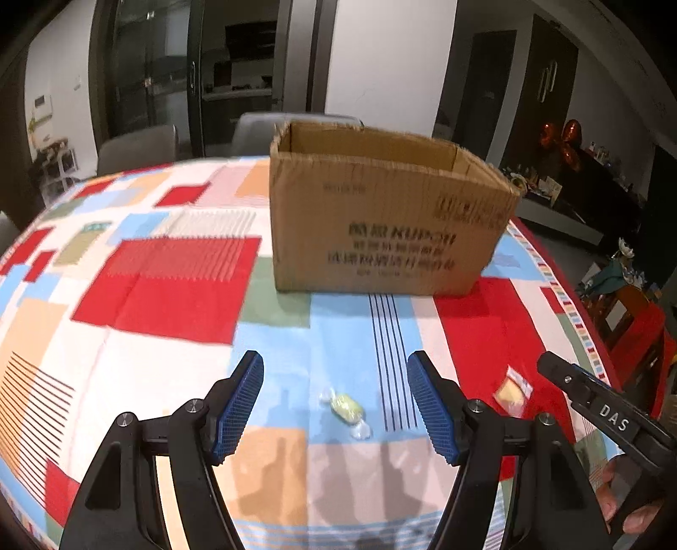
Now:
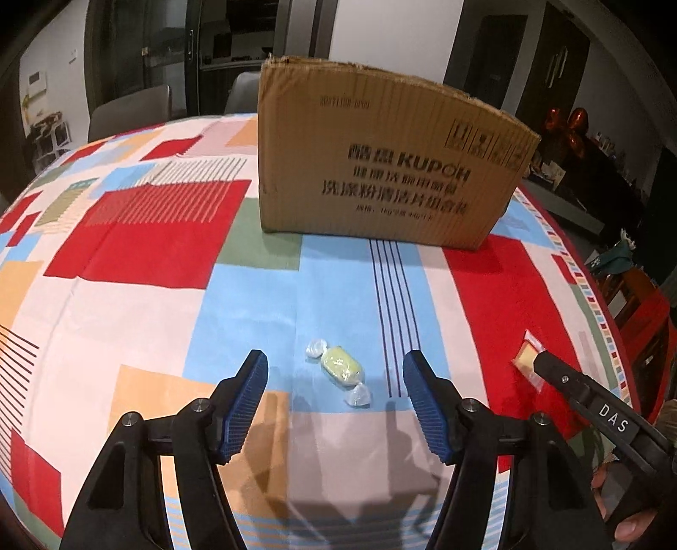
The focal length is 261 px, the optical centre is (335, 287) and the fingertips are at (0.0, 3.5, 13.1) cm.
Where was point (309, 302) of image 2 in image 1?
[320, 355]
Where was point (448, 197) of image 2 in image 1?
[437, 258]
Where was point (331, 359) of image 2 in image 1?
[339, 403]
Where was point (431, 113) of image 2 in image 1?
[420, 192]
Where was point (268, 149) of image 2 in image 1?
[280, 225]
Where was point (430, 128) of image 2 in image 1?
[418, 205]
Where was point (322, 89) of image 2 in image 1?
[325, 178]
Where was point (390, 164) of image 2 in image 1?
[384, 237]
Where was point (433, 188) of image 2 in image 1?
[423, 252]
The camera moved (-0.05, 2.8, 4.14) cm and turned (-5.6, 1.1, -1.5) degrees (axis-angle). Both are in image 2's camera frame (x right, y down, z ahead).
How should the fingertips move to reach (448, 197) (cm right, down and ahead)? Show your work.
Same point in image 1: (437, 258)
Lens distortion: too large to triangulate
Estimated depth ≈ 20.2 cm
Right of the camera ≈ 9.9 cm
Down from the camera ≈ -7.9 cm
From the fingertips = (right, down, depth) - fingertips = (9.9, -7.9, 20.2) - (0.0, 3.5, 13.1) = (9.9, -11.4, 7.1) cm
Between the fingers? no
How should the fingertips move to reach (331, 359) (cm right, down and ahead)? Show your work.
Same point in image 1: (339, 403)
Lens distortion: too large to triangulate
Estimated depth ≈ 15.5 cm
Right of the camera = (x - centre x) × depth / focal length = (331 - 335) × 15.5 / 261 = -0.2 cm
Down from the camera = (y - centre y) × depth / focal length = (359 - 287) × 15.5 / 261 = 4.3 cm
From the fingertips = (right, down, depth) - fingertips = (-0.2, 4.3, 15.5) - (0.0, 3.5, 13.1) = (-0.2, 0.8, 2.4) cm
Between the fingers? no
